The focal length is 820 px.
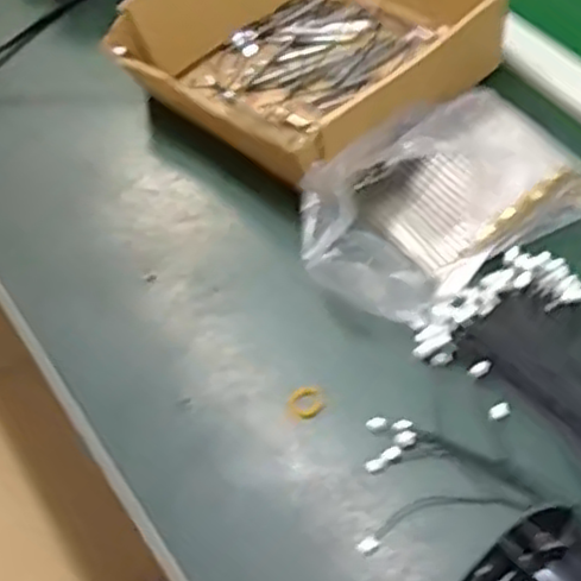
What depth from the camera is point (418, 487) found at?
430mm

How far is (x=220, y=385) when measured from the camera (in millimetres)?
487

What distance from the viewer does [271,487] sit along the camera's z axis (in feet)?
1.47

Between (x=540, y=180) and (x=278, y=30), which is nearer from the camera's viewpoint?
(x=540, y=180)

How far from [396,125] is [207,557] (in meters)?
0.29

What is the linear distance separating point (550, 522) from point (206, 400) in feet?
0.67

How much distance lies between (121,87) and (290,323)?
10.90 inches

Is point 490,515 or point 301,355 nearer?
point 490,515

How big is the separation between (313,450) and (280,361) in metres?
0.06

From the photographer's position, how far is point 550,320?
1.539ft

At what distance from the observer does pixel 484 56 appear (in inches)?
23.34

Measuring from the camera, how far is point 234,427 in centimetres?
46.9

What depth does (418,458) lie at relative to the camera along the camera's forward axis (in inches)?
17.28

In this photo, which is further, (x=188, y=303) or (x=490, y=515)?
(x=188, y=303)

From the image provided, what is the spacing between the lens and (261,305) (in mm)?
521

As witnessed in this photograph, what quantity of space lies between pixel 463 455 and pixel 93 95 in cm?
42.1

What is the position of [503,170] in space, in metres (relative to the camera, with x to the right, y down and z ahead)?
(0.136, -0.076, 0.505)

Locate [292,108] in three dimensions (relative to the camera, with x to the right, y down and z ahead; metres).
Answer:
(0.004, -0.136, 0.619)

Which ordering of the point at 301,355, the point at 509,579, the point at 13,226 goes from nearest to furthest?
1. the point at 509,579
2. the point at 301,355
3. the point at 13,226

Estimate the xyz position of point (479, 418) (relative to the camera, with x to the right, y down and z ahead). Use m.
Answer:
(0.105, 0.072, 0.443)

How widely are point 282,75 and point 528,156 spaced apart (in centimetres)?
22.0

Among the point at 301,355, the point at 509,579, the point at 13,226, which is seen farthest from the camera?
the point at 13,226

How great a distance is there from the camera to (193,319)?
522 millimetres
